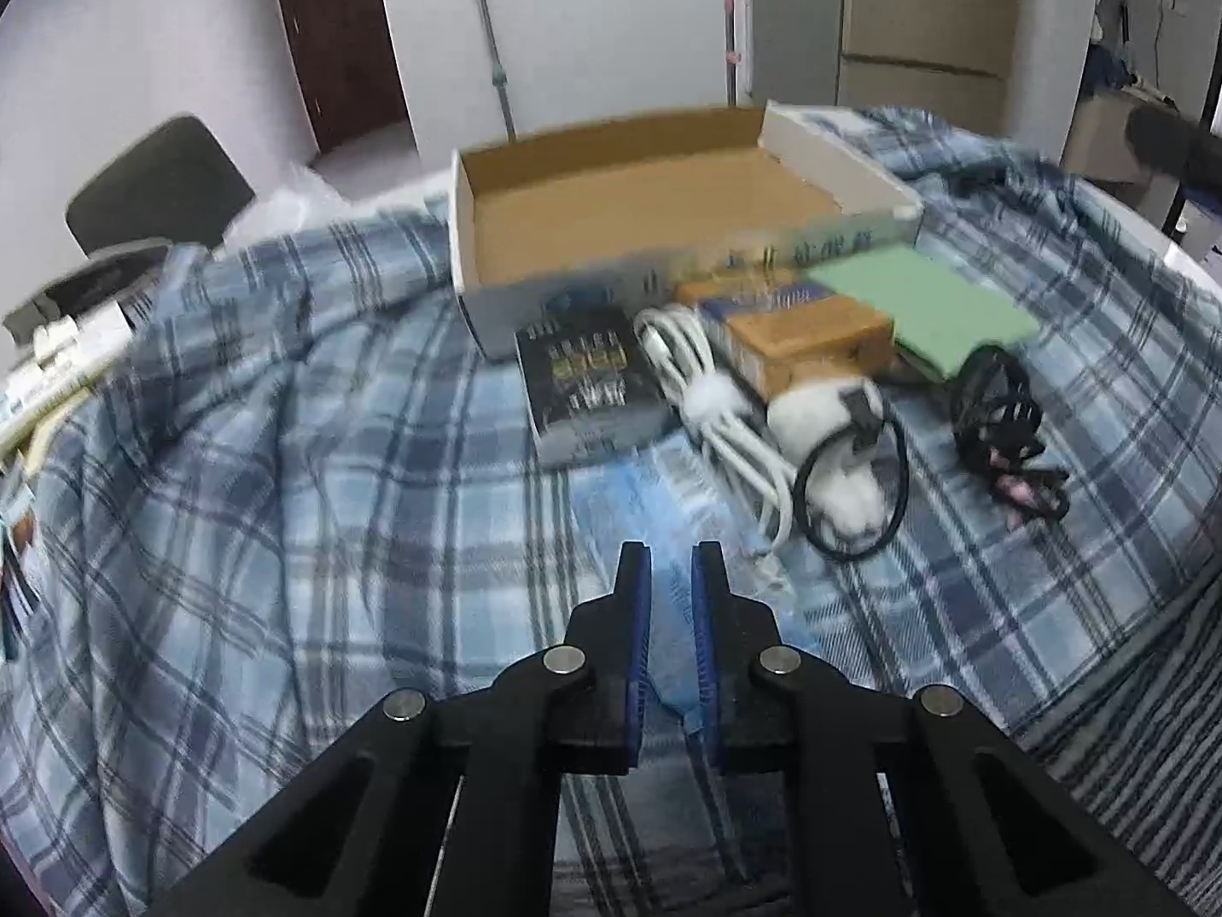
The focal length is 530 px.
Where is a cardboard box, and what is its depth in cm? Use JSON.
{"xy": [781, 329], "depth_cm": 17.6}
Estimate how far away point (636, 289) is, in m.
0.22
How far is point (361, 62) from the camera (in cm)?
252.7
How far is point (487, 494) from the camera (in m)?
0.18
